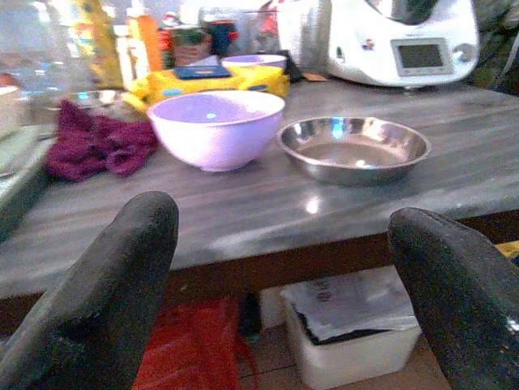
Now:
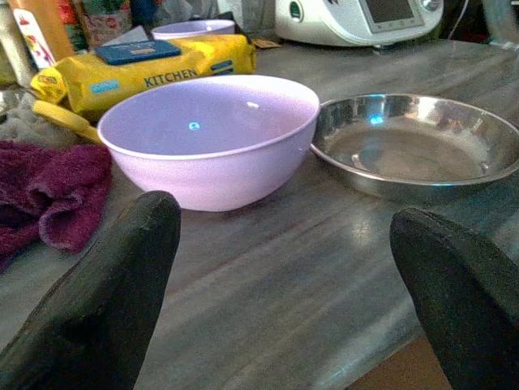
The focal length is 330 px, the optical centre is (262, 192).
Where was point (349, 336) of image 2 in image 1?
[243, 230]
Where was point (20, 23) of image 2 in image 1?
[131, 48]
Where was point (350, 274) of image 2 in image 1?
[265, 208]
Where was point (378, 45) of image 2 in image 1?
[407, 87]
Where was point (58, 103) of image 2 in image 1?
[142, 99]
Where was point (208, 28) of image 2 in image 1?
[265, 60]
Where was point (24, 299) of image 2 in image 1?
[92, 191]
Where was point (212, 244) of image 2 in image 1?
[197, 184]
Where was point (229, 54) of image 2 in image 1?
[266, 80]
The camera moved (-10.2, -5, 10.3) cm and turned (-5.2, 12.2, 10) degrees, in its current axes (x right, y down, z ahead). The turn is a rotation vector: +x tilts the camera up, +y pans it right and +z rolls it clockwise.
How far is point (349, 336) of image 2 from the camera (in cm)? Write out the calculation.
In image 1: (243, 230)
Lens distortion: small
Without the rotation = (243, 230) rotated by (5.2, -12.2, -10) degrees = (176, 210)
Disparity in x = 176 - 349 = -173 px
Pixels from centre = 176 - 262 = -86 px
Depth = (focal length * move right - pixels from centre * move ahead) / disparity = (330 * (-10.2) - (-86) * 10.3) / (-173) = (-3366 - (-885.8)) / (-173) = -2480.2 / (-173) = 14.3 cm
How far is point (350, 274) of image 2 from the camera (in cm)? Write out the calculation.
In image 1: (265, 208)
Lens distortion: small
Without the rotation = (265, 208) rotated by (5.2, -12.2, -10) degrees = (194, 184)
Disparity in x = 194 - 350 = -156 px
Pixels from centre = 194 - 262 = -68 px
Depth = (focal length * move right - pixels from centre * move ahead) / disparity = (330 * (-10.2) - (-68) * 10.3) / (-156) = (-3366 - (-700.4)) / (-156) = -2665.6 / (-156) = 17.1 cm
